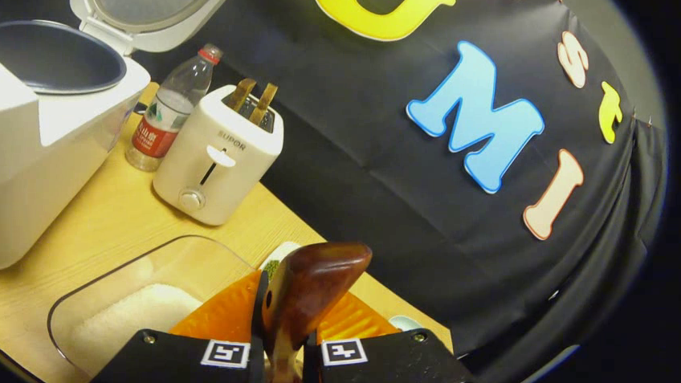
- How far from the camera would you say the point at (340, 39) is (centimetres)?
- 51.0 centimetres
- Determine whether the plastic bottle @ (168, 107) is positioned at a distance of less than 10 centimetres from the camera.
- no
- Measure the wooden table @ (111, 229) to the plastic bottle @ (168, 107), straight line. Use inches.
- 7.0 inches
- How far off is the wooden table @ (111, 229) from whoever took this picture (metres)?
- 0.190 metres
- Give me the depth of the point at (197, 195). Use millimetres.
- 277 millimetres
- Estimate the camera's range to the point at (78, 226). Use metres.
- 0.155 metres
